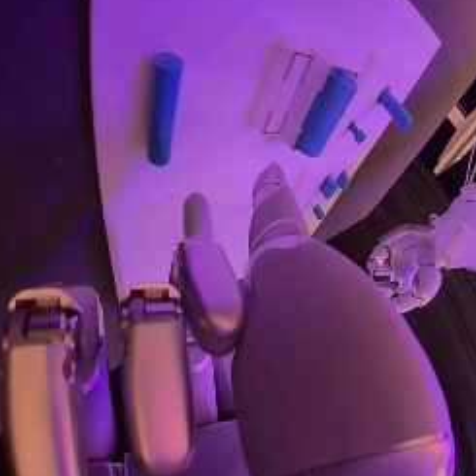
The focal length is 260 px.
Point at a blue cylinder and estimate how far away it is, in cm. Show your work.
Position in the image: (166, 86)
Opposite edges: (161, 166), (168, 53)
Apparent size = √((168 - 161)² + (166 - 53)²) = 113 px
Physical size ≈ 5.1 cm
Distance = focal length · physical size / apparent size = 260 · 5.1 / 113 = 11.7 cm
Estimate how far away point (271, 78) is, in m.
0.159
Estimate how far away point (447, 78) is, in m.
0.357
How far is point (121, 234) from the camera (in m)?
0.183
